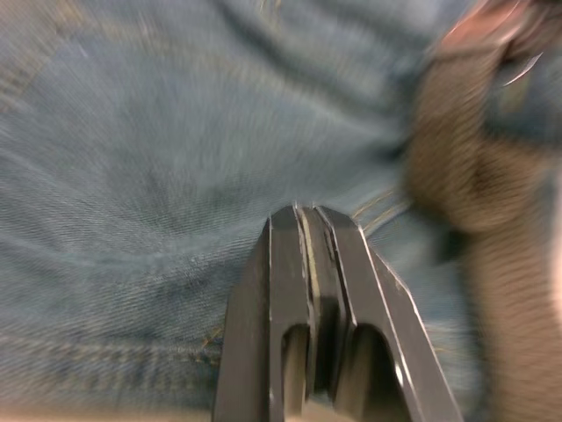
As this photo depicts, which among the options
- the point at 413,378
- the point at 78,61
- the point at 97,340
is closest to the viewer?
the point at 413,378

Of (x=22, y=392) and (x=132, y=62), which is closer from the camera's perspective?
(x=22, y=392)

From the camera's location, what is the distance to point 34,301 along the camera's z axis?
7.7cm

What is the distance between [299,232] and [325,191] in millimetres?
46

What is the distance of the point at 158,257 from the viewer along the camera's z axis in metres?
0.092

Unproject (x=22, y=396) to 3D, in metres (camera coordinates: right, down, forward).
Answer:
(-0.052, 0.037, 0.068)

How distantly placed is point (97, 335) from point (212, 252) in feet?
0.110

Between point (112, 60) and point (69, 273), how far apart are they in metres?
0.097

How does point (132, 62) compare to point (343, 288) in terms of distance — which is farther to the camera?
point (132, 62)

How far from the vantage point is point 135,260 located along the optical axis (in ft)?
0.295

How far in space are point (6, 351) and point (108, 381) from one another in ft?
0.070

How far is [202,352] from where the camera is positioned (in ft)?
0.256

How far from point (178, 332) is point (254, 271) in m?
0.029

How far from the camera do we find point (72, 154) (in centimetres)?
10.5

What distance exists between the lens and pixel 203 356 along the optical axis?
78mm

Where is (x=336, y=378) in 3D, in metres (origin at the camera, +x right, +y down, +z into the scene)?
(0.010, 0.030, 0.062)

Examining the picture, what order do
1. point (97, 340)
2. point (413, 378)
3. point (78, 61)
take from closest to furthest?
point (413, 378)
point (97, 340)
point (78, 61)

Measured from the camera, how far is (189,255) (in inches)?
3.69

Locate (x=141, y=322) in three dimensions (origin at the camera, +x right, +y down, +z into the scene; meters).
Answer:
(-0.033, 0.026, 0.080)

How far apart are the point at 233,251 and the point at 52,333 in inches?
1.78

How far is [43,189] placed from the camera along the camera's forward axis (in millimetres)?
105

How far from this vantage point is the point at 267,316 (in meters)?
0.057

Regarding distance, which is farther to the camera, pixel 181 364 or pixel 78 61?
pixel 78 61
